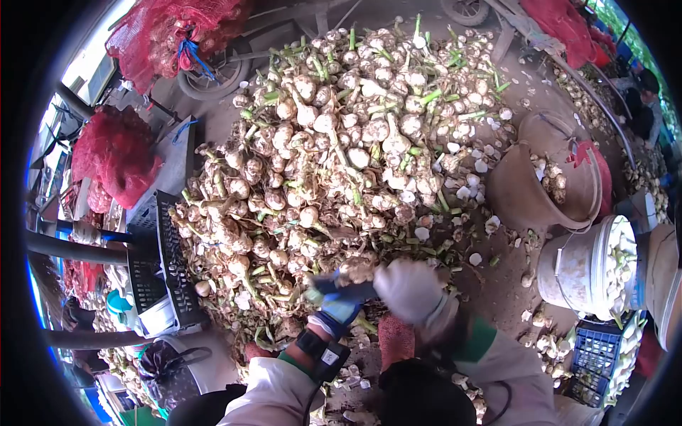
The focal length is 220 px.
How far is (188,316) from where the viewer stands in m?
0.418

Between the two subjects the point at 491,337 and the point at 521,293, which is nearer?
the point at 491,337

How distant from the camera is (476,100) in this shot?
60.7cm

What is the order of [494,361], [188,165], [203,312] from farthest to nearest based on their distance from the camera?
[188,165]
[203,312]
[494,361]

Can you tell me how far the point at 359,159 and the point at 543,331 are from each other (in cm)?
82.9

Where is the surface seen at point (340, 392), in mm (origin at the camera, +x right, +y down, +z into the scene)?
(-61, 516, 500)

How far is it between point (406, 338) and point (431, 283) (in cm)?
27.5

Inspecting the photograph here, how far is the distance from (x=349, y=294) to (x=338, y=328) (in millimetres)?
65

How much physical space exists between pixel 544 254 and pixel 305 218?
0.718 metres

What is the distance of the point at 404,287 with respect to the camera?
0.992 ft

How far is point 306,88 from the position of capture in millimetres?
401

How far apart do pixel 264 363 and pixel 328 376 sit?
0.340 feet

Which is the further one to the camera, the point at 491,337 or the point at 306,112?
the point at 306,112

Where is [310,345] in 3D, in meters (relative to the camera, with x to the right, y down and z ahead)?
(-0.081, 0.199, 0.298)

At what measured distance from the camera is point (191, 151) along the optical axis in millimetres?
660

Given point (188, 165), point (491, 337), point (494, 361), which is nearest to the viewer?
point (494, 361)

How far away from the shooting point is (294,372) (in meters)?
0.262

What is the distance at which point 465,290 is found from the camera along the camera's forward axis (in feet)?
1.795

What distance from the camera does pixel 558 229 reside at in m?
0.516

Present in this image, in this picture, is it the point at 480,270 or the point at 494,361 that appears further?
the point at 480,270

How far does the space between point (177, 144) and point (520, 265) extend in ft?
4.366

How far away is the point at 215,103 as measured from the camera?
2.480ft

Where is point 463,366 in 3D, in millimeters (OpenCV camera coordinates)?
(161, 231, 260)
